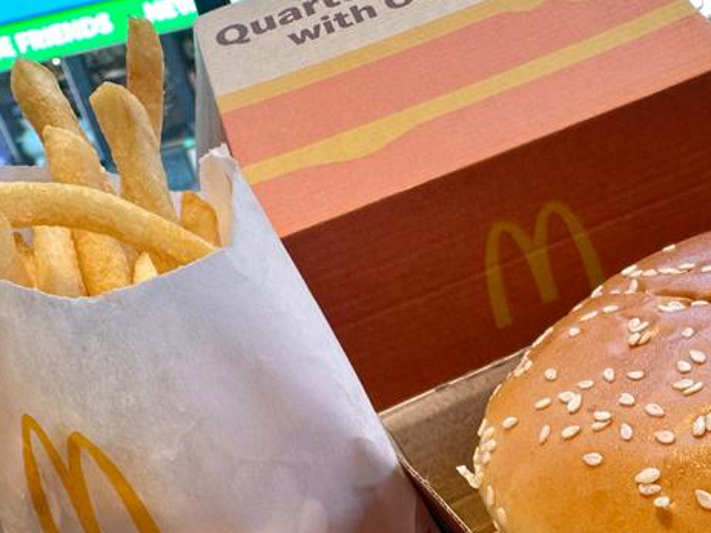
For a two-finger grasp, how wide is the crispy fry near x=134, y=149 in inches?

0.3

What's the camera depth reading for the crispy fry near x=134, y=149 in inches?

10.2

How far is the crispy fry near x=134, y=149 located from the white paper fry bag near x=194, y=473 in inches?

2.5

